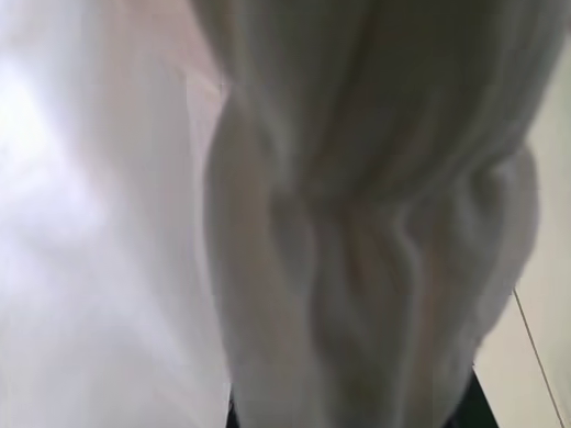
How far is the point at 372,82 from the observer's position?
77mm

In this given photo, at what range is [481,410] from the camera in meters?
0.064

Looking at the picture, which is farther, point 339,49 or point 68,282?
point 68,282

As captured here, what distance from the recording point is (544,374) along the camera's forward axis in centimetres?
33.6

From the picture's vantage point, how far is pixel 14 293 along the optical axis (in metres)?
0.140

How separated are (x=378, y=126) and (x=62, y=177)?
121 millimetres

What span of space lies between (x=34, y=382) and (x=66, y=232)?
5.0 centimetres

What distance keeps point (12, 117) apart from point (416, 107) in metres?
0.132

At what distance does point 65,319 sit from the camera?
149 mm

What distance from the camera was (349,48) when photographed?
2.99 inches

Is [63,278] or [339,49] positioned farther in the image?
[63,278]

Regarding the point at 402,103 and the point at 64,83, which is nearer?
the point at 402,103

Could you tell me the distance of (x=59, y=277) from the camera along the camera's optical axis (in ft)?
0.489

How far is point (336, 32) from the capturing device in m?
0.076

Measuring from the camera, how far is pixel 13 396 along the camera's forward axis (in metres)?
0.138

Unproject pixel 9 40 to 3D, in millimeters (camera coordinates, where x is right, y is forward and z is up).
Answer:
(-89, 137, 56)

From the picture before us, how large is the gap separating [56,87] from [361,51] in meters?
0.121

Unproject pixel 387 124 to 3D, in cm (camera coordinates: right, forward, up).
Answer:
(1.8, 7.7, 1.6)

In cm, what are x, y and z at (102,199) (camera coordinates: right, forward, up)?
(-6.8, 15.9, 0.6)

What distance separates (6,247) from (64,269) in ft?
0.063
